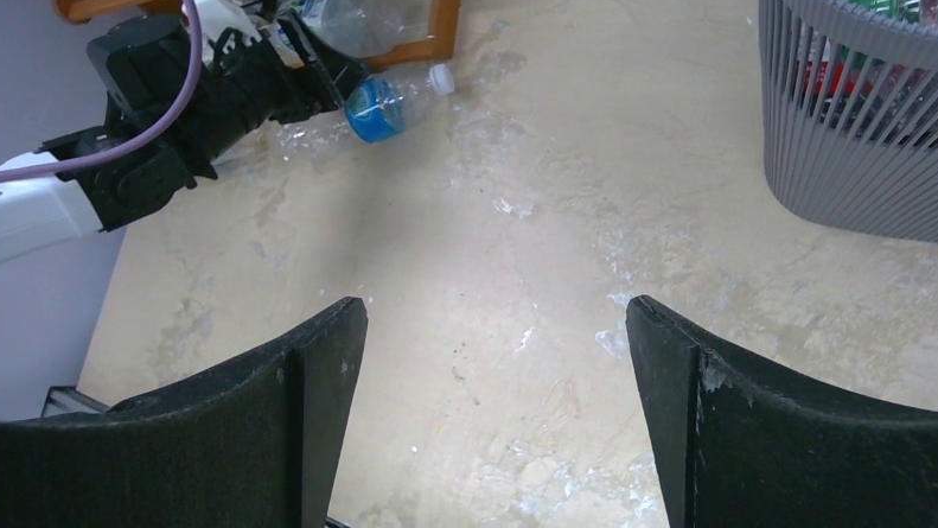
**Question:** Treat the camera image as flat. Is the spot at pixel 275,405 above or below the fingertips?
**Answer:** Below.

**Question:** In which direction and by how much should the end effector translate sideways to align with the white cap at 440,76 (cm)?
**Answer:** 6.1 centimeters to the left.

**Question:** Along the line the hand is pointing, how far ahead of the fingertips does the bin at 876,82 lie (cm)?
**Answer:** Around 8.2 centimeters.

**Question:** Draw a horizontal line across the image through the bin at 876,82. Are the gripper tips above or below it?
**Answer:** Below.

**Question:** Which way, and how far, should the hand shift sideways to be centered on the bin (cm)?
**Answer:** 14.0 centimeters to the right.

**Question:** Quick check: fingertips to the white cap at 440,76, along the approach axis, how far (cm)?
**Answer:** Around 40.3 centimeters.

